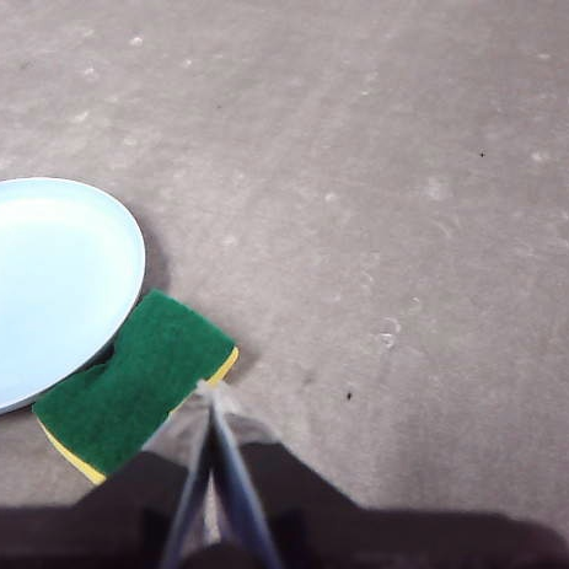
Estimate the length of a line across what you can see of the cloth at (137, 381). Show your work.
Actual span ~ 10.3 cm
Edge pixels: (61, 455), (204, 317)
Span in pixels = sqrt((204 - 61)**2 + (455 - 317)**2) = 199 px
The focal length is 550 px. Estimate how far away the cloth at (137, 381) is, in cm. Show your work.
Depth = focal length * actual span / span in pixels = 550 * 10.3 / 199 = 28.5 cm
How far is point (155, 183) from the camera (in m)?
0.445
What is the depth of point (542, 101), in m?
0.458
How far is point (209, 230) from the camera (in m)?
0.406
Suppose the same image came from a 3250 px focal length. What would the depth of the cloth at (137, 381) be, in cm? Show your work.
Depth = focal length * actual span / span in pixels = 3250 * 10.3 / 199 = 168.2 cm
